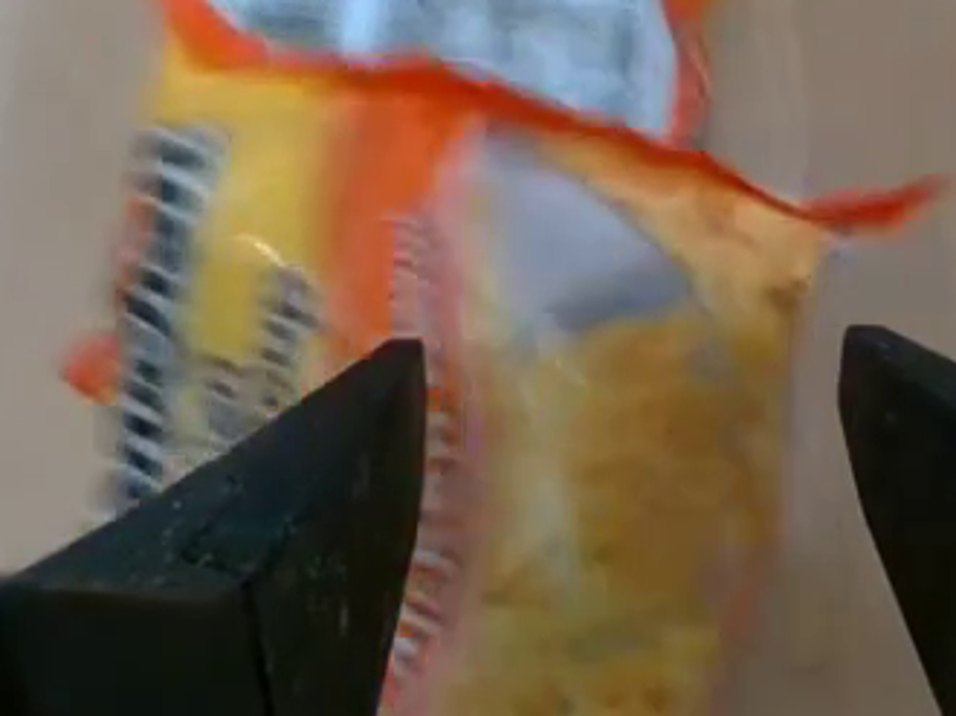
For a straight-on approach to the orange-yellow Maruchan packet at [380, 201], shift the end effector three centimetres to the left and one centimetre up.
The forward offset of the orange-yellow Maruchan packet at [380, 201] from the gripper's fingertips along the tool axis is three centimetres.
